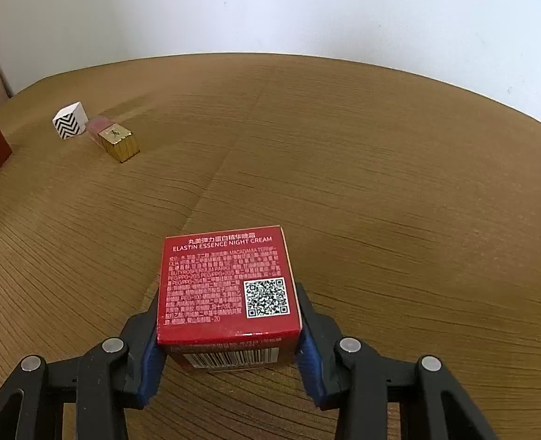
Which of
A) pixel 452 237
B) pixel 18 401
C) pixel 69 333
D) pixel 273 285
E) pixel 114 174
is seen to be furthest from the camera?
pixel 114 174

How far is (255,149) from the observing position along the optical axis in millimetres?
209

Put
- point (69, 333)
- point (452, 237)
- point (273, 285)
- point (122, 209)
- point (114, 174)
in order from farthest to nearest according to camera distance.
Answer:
1. point (114, 174)
2. point (122, 209)
3. point (452, 237)
4. point (69, 333)
5. point (273, 285)

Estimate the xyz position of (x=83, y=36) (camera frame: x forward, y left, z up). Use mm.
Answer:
(434, 395, 409)

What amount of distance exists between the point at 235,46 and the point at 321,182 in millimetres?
338

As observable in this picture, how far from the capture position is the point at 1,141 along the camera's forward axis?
0.808 ft

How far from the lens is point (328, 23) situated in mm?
320

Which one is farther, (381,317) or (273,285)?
(381,317)

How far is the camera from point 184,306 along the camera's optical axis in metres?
0.08

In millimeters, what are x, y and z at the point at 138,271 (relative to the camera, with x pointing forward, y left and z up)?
(142, 71, -28)

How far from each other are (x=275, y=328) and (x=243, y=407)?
47 mm

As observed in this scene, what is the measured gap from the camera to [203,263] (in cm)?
9.4

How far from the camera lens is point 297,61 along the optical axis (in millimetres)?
345

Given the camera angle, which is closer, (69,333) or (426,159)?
(69,333)

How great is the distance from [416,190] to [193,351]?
0.16 m

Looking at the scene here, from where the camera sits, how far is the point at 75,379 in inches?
2.15

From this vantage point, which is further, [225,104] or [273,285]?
[225,104]

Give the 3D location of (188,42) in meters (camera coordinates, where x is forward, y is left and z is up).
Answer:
(0.405, 0.129, 0.302)

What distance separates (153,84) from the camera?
1.093 feet

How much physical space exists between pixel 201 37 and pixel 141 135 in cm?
27.1

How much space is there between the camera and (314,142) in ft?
0.69

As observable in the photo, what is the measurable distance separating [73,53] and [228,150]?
609 millimetres

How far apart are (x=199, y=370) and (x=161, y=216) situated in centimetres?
10.0
